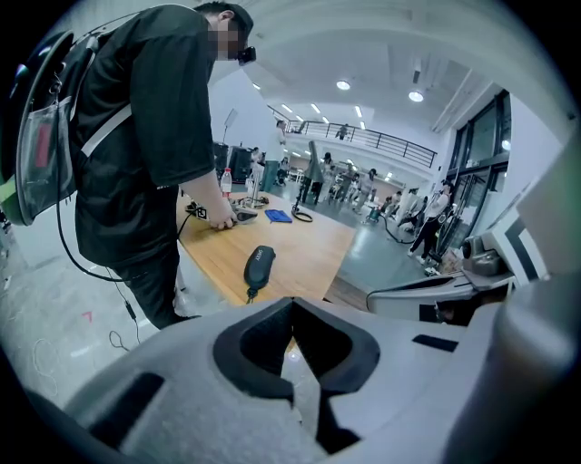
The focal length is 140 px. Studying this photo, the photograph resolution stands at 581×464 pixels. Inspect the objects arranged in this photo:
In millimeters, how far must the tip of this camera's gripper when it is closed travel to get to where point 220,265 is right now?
352

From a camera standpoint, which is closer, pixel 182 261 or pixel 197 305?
pixel 197 305

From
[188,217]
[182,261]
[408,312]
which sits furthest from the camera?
[182,261]

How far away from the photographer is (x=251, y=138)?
3.92 m

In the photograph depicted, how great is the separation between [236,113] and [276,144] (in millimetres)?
1178

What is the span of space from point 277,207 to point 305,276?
70.6 centimetres

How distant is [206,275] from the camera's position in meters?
0.34

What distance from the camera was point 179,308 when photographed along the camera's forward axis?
82.1cm

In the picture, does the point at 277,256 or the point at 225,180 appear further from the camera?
the point at 225,180

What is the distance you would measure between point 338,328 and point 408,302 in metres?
0.10

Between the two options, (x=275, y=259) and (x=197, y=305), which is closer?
(x=275, y=259)

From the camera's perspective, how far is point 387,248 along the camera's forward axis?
2398 millimetres

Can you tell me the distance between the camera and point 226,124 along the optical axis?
2415mm

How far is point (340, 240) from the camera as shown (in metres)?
0.78

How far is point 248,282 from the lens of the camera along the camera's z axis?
32.6 centimetres

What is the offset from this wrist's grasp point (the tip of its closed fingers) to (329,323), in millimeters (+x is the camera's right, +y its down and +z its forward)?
(13, -3, -46)

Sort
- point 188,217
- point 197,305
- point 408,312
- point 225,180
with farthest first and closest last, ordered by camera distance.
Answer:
point 197,305, point 225,180, point 188,217, point 408,312

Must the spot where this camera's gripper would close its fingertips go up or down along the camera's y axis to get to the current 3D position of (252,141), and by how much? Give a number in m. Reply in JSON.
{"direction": "up", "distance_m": 3.060}

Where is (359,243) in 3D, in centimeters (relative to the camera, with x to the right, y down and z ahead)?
(126.6, 21.7, 234.6)

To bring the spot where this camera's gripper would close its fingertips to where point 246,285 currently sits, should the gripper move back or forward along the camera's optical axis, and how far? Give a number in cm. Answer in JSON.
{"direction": "forward", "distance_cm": 23.9}

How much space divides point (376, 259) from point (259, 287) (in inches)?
85.85

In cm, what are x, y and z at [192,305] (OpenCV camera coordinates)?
(-79.3, 60.1, 88.4)

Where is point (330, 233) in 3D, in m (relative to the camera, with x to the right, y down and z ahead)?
(0.252, 0.012, 0.839)

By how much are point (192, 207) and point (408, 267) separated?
9.575 feet

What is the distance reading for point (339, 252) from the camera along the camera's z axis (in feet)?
2.12

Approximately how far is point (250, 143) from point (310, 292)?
491.6 cm

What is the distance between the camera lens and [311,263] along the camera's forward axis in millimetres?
517
